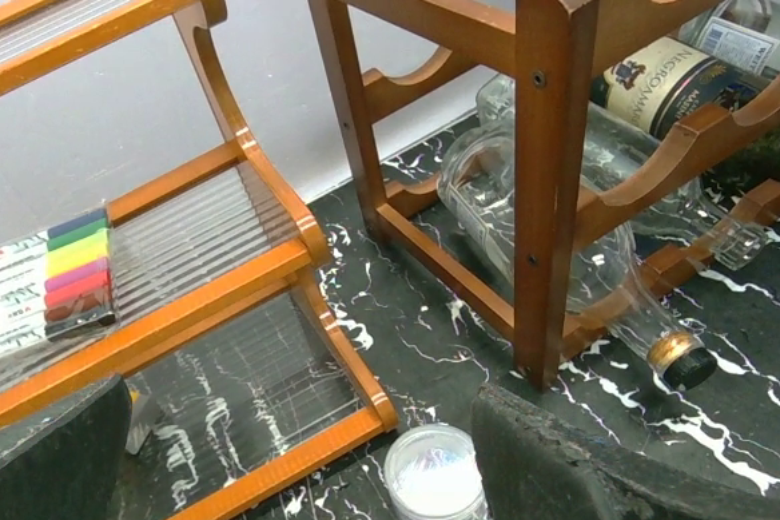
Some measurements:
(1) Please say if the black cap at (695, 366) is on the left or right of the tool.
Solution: Right
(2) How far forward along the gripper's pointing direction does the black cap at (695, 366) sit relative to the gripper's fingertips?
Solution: ~112 millimetres
